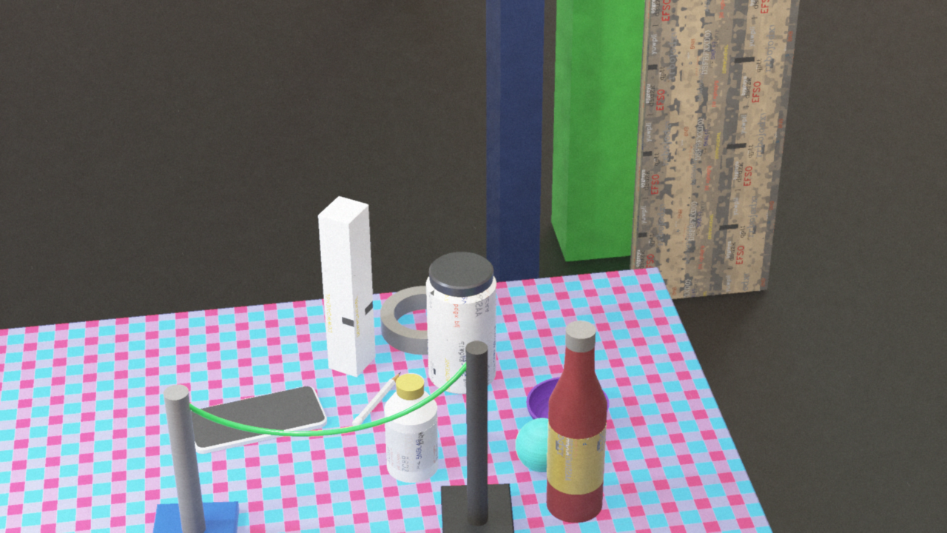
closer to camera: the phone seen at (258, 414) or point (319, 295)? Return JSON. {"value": "phone seen at (258, 414)"}
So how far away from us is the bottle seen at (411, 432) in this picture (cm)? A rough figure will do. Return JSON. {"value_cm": 182}
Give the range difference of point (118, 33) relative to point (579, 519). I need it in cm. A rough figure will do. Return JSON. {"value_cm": 280}
